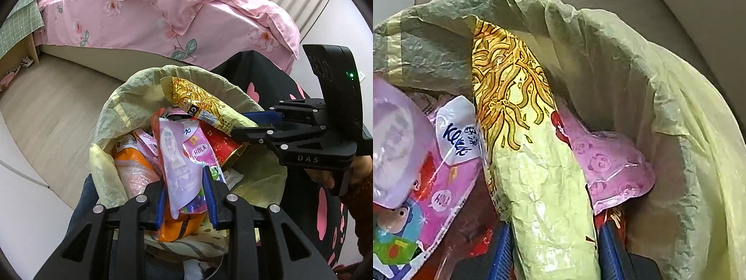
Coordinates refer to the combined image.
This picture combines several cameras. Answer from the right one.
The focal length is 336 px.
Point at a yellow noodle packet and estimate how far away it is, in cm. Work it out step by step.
Pixel: (542, 185)
Opposite edges: (501, 215), (587, 187)
Apparent size = √((587 - 501)² + (215 - 187)²) = 90 px
Real size ≈ 3.3 cm
Distance = focal length · real size / apparent size = 336 · 3.3 / 90 = 12.3 cm
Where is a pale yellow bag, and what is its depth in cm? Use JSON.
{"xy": [705, 131], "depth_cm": 12.6}
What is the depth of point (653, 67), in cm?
13.4
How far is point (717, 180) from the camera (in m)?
0.117
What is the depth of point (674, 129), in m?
0.122
